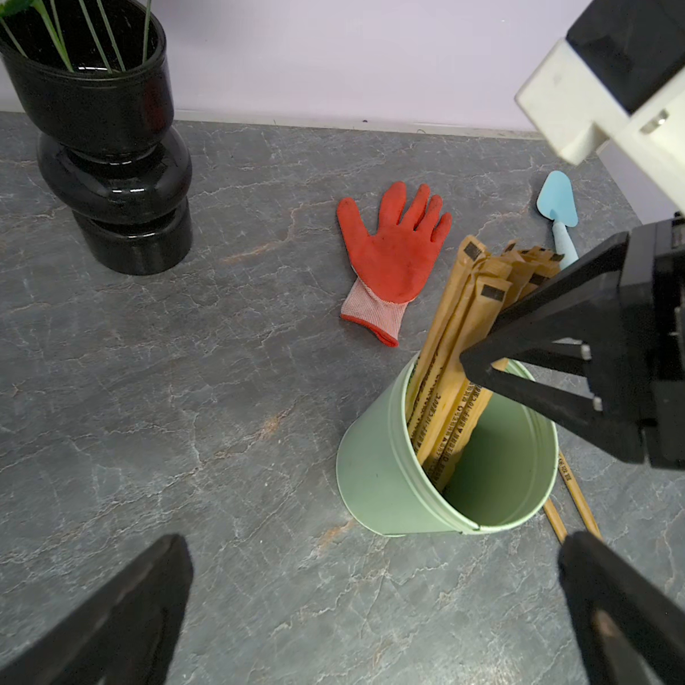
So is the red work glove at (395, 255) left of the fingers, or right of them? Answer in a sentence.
Measured against the claw, the red work glove at (395, 255) lies right.
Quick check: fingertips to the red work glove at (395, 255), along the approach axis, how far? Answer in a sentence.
The remaining forward travel before the fingers are even with the red work glove at (395, 255) is 0.381 m.
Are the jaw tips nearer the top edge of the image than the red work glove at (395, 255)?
No.
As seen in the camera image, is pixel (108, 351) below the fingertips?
No.
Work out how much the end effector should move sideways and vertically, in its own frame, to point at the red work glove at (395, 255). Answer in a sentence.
The in-plane displacement from the gripper axis to the red work glove at (395, 255) amounts to 0.033 m to the right and 0.035 m down.
